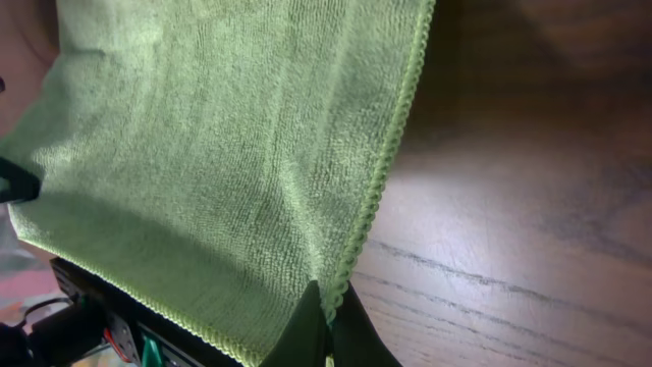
[request] How far from the camera would you say the spot at [207, 72] is?
[reply] 179 millimetres
[request] How far from the camera would you say the spot at [288, 204] is?
[reply] 147 millimetres
[request] How far from the camera would you say the spot at [567, 160] is?
[reply] 109 millimetres
